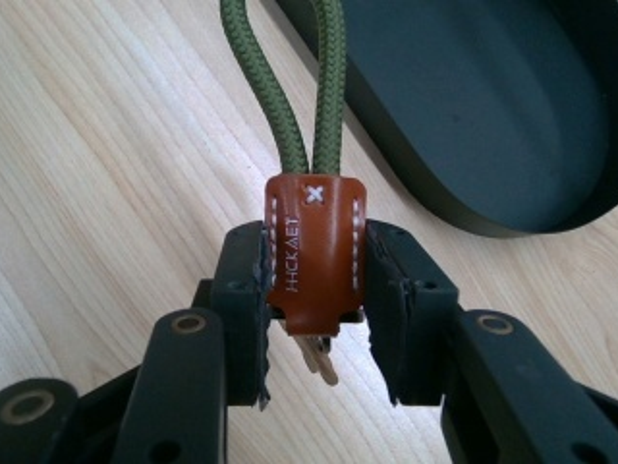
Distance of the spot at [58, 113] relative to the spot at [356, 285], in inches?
7 in
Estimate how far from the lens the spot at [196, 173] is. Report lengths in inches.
8 in
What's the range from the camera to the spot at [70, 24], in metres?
0.21 m
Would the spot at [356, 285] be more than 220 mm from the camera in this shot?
nope
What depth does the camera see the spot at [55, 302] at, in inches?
8 in
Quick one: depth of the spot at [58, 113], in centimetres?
20 cm
